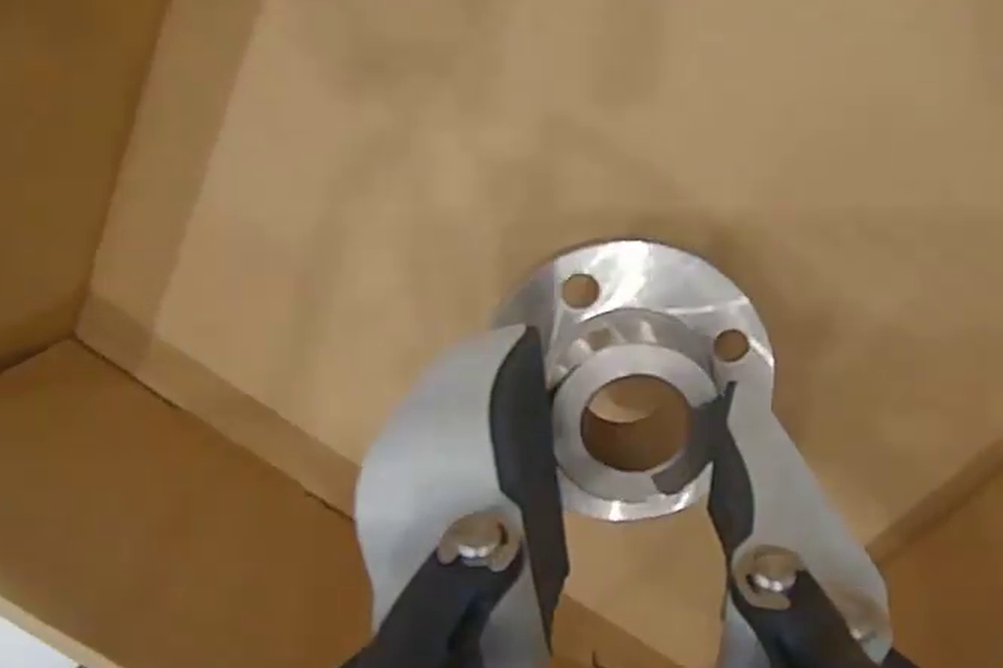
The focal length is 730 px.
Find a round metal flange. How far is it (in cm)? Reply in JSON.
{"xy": [639, 319], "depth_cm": 13.5}
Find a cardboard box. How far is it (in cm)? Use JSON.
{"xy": [143, 15], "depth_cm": 13.4}
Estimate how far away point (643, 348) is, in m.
0.130
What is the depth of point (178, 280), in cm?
16.9
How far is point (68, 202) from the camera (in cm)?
14.7
